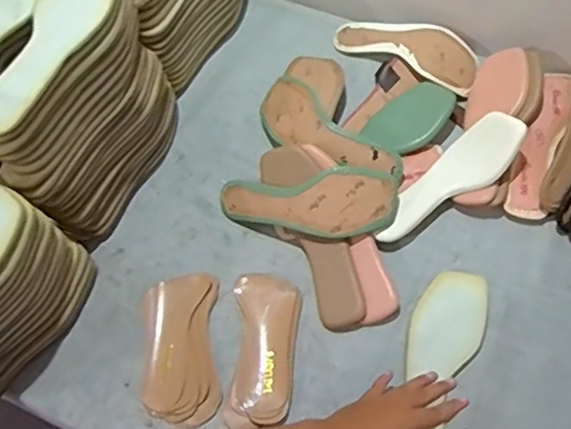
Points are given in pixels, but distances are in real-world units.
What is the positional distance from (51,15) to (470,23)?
22.48 inches

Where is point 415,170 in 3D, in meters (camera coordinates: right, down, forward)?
(0.178, -0.061, 0.793)

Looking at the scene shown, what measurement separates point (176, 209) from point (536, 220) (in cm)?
47.2

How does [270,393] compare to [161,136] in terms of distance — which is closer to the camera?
[270,393]

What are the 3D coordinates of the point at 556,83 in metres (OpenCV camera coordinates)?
(0.395, -0.191, 0.825)

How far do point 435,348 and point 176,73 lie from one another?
0.532 m

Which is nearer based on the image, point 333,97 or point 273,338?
point 273,338

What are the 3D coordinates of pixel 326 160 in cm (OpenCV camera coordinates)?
(5.5, -7.0, 76.3)

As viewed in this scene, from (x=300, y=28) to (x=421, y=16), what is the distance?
0.194m

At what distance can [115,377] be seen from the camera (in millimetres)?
692

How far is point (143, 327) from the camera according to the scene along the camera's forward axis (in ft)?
2.356

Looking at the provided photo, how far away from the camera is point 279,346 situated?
0.692 metres

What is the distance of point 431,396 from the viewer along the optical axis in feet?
1.958

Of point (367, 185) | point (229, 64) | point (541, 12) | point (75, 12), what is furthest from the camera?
point (229, 64)

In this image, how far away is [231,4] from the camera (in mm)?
924

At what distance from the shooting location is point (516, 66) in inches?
31.10

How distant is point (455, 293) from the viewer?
0.692 metres

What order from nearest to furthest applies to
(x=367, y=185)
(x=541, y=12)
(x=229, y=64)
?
(x=367, y=185)
(x=541, y=12)
(x=229, y=64)

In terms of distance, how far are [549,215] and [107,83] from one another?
0.565m

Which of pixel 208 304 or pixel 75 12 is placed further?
pixel 208 304

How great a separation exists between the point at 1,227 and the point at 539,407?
585mm

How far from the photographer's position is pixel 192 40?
88.1 centimetres

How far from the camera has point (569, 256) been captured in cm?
72.6
